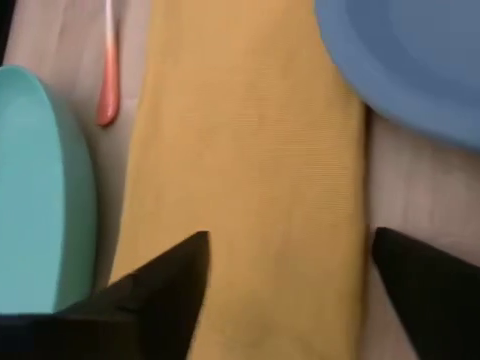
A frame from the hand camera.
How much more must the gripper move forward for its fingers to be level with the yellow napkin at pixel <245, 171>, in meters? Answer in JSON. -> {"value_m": 0.023}
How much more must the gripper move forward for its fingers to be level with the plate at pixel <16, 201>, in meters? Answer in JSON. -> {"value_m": 0.117}
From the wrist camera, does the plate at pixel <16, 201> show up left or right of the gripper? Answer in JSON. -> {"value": "left"}
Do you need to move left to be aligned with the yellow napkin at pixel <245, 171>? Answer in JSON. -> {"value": true}
